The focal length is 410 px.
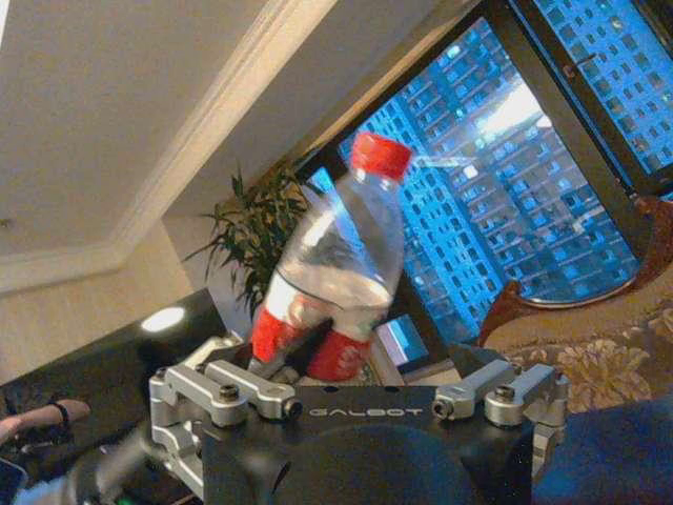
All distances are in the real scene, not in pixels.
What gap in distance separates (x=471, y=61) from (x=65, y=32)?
6.396 ft

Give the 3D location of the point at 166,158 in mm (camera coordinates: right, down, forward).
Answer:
(-976, -558, 2391)

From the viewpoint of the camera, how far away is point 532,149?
223.6cm

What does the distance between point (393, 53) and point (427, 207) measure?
93.6cm

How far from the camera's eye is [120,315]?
2782 mm

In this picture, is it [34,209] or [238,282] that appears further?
[238,282]

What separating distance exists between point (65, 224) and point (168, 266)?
0.643 metres

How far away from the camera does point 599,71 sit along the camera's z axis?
193.2 cm

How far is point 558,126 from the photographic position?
2.139 meters

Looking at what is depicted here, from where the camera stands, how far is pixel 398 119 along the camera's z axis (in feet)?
8.628

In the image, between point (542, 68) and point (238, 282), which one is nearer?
point (542, 68)

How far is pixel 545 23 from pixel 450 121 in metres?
0.672

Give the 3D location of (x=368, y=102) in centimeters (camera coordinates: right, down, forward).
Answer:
(22.4, -99.2, 269.8)

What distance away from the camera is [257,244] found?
223.1 centimetres

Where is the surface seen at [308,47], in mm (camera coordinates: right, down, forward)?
(-115, -921, 1835)

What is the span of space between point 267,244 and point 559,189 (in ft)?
5.191

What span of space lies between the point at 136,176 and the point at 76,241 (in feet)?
2.413

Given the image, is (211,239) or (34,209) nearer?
(34,209)

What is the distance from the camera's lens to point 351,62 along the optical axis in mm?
2162

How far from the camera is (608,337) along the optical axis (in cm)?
136.5

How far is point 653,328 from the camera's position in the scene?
1274 mm
